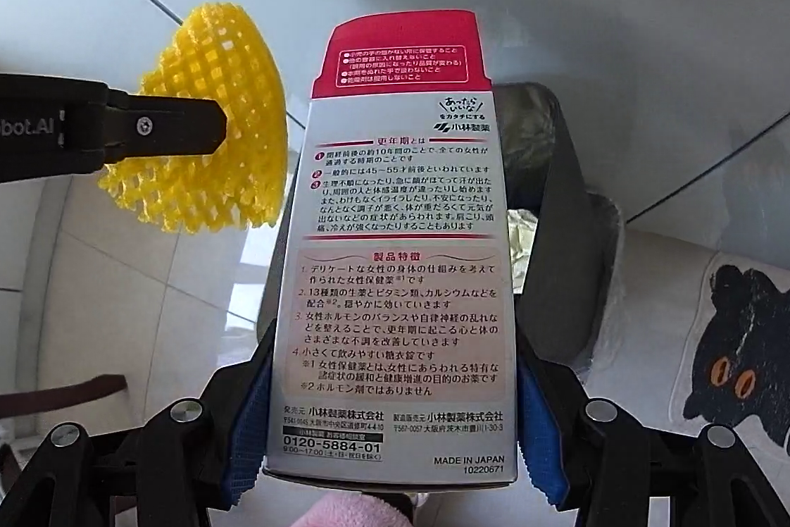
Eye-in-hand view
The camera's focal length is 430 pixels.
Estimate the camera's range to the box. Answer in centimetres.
10.4

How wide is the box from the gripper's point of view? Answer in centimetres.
5.5

